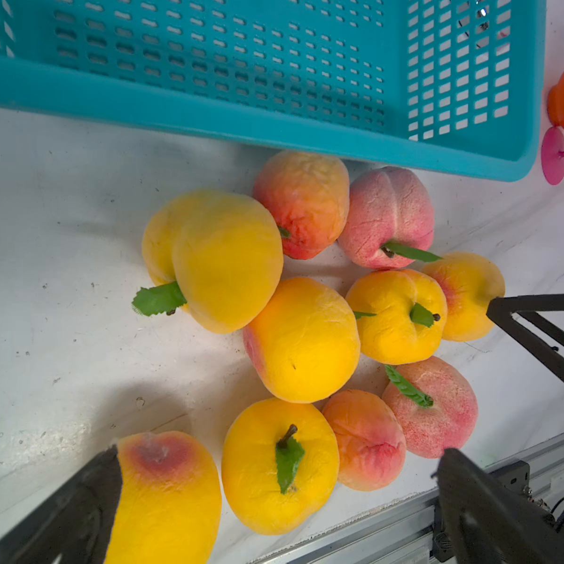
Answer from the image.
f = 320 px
> how much sideways and how much vertical for the gripper to target the turquoise basket located at x=408, y=83
Give it in inches. Leave out the unit. Positive means left and up.
[-5.0, 4.3]
> What is the separation between the fingertips and the blushed peach located at x=364, y=424? Give it in inches. Leave out the unit.
6.4
> What's the remaining forward stroke to the turquoise basket located at x=408, y=83? Give it in inches. Leave out the unit.
10.7
